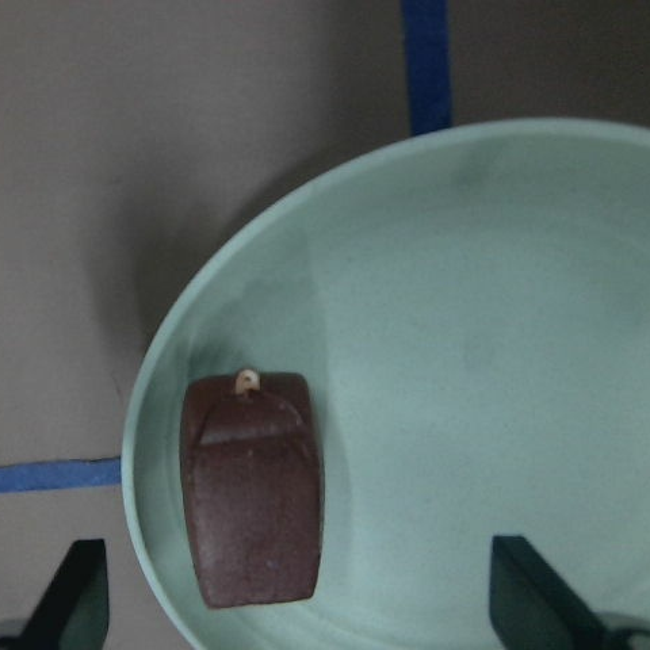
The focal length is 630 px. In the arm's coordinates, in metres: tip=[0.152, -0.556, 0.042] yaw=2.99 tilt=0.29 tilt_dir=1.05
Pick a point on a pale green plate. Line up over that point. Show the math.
Pale green plate: pixel (466, 287)
Going straight down, the gripper lands at: (294, 552)
Gap right in the image ≈ 0.044 m
Gap up in the image ≈ 0.060 m
Image right, in the arm's axes = (cos(yaw), sin(yaw)) = (cos(2.99), sin(2.99)) = (-0.989, 0.151)
Image up, in the arm's axes = (-sin(yaw), cos(yaw)) = (-0.151, -0.989)
Move = gap right * image right + gap up * image up = 0.044 * (-0.989, 0.151) + 0.060 * (-0.151, -0.989) = (-0.053, -0.053) m
New position = tip + move = (0.152, -0.556) + (-0.053, -0.053) = (0.099, -0.609) m
Length of the move = sqrt((-0.053)^2 + (-0.053)^2) = 0.075 m
Lined up before moving (within 0.02 m)? 0.075 >= 0.02, so no
